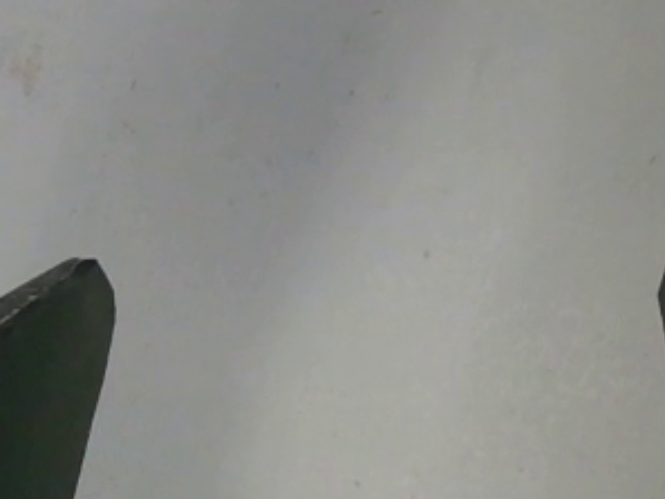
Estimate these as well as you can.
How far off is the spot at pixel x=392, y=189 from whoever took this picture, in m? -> 0.249 m
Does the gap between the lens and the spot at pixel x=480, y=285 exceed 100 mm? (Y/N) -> Y
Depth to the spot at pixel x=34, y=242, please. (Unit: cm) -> 23.1 cm
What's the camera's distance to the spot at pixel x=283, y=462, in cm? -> 27.4 cm
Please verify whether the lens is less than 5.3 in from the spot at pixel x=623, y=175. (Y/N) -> N
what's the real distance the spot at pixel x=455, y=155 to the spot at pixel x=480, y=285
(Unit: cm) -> 4.0 cm
